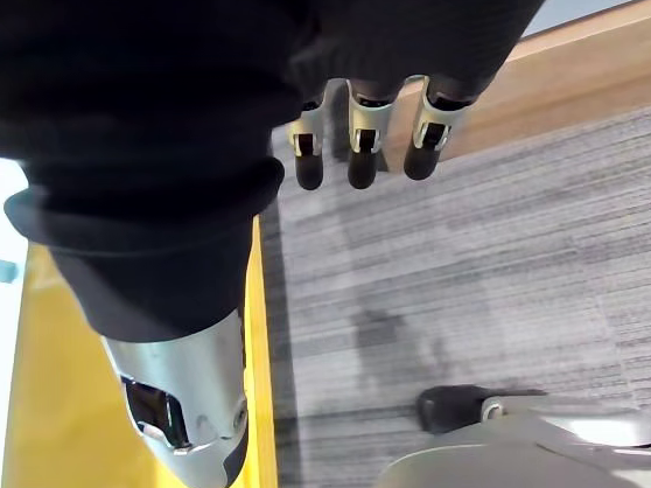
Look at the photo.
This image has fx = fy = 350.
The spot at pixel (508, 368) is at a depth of 537 millimetres.
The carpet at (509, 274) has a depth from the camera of 577 millimetres.
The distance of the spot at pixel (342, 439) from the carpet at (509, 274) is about 381 millimetres.
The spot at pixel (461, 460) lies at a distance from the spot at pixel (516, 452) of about 36 millimetres.
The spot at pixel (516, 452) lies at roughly 195 millimetres from the camera.
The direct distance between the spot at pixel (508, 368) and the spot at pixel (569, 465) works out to 408 millimetres.
